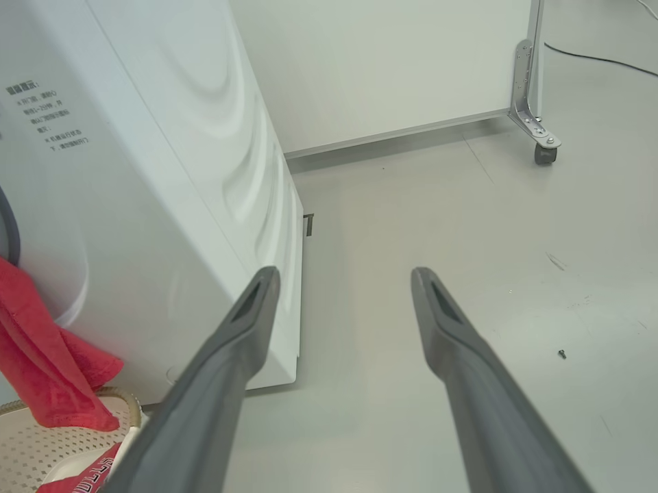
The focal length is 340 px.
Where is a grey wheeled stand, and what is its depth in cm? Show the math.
Position in the image: (519, 111)
Opposite edges: (516, 52), (543, 164)
Size in the image = sqrt((543 - 516)^2 + (164 - 52)^2) = 115 px
True size ≈ 25.5 cm
Depth = focal length * true size / size in the image = 340 * 25.5 / 115 = 75.4 cm
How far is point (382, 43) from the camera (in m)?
0.70
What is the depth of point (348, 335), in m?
0.54
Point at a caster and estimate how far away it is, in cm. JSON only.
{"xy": [546, 155], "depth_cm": 72.5}
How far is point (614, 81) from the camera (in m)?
0.94
